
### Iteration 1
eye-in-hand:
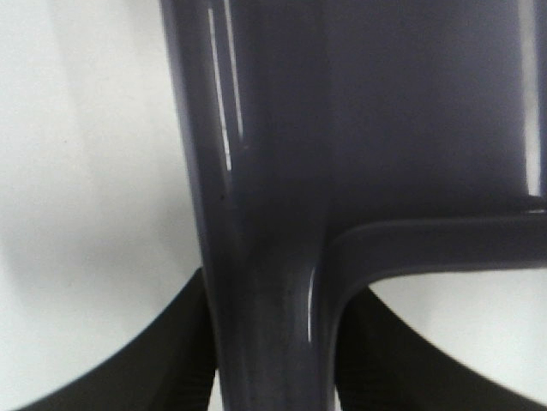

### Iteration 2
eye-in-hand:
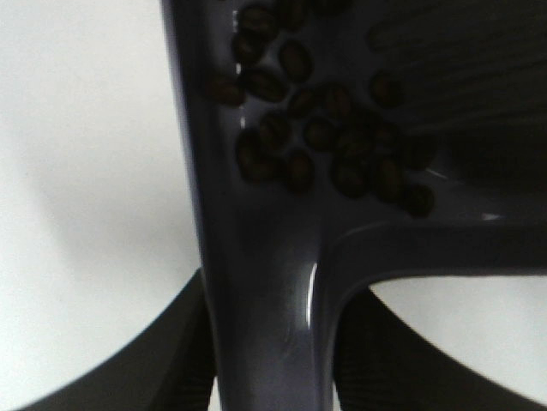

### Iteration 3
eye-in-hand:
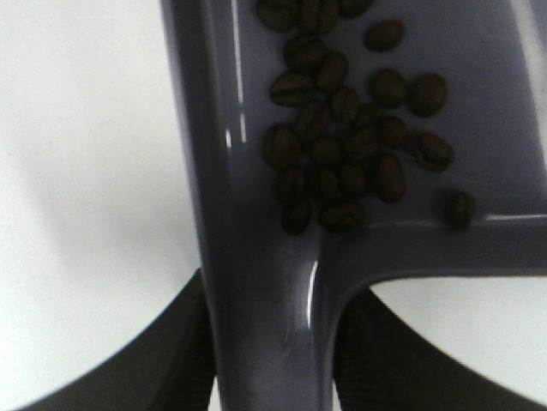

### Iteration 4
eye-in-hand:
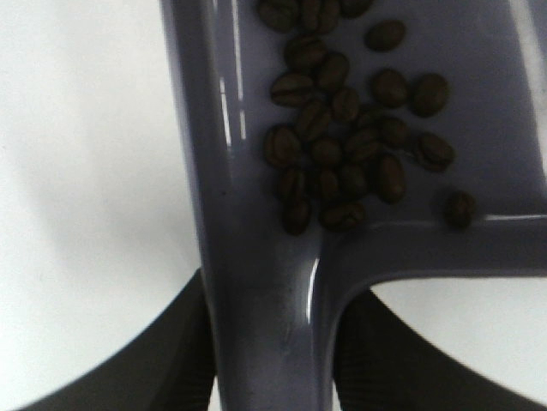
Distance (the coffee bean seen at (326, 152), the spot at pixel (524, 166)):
4.9 cm
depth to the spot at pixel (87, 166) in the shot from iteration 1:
11.1 cm
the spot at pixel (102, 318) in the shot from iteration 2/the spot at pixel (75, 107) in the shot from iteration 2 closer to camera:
the spot at pixel (75, 107) in the shot from iteration 2
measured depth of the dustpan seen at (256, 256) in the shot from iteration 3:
12.7 cm
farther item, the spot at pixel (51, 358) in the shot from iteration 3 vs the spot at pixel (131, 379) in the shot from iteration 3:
the spot at pixel (51, 358) in the shot from iteration 3
